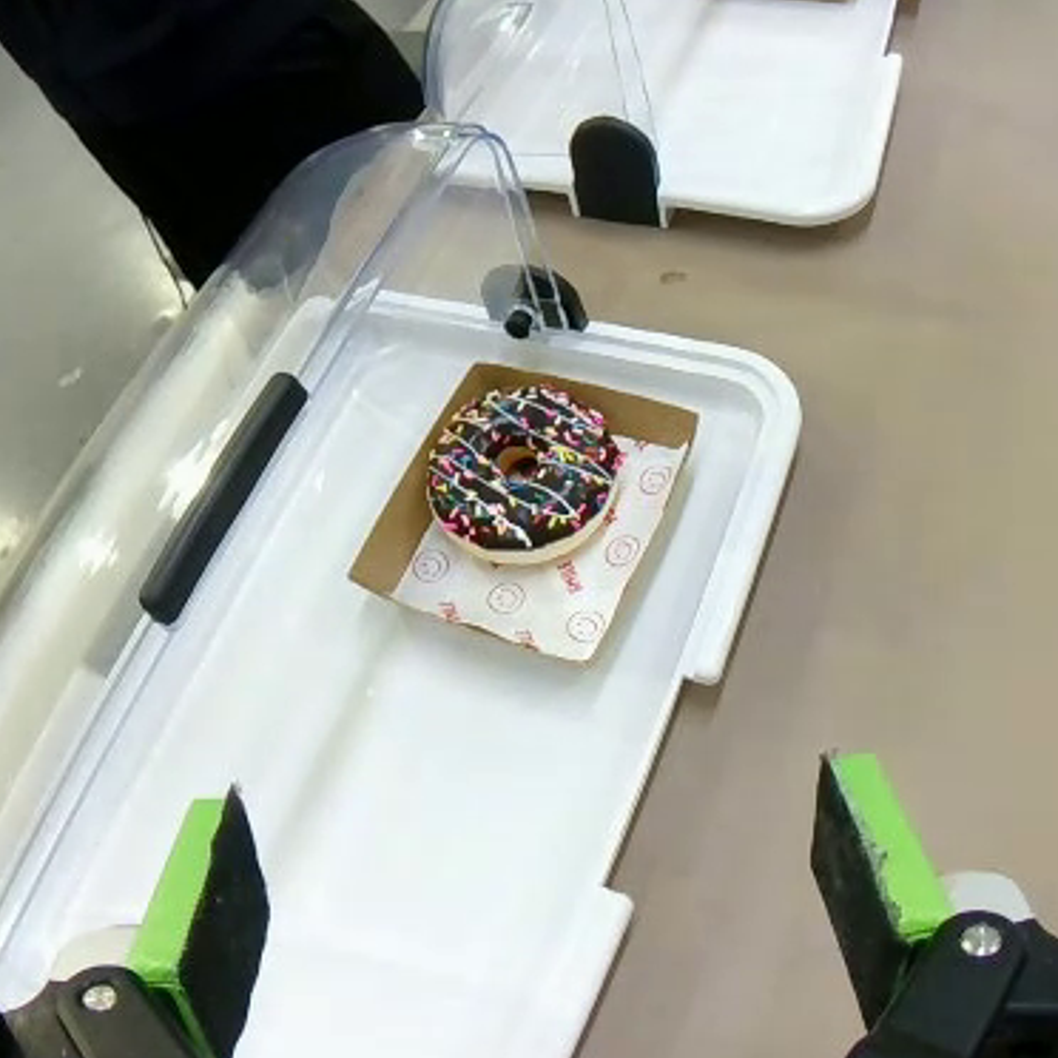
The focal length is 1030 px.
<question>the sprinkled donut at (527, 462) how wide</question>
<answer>9.2cm</answer>
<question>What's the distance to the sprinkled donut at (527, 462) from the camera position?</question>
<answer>49.7cm</answer>
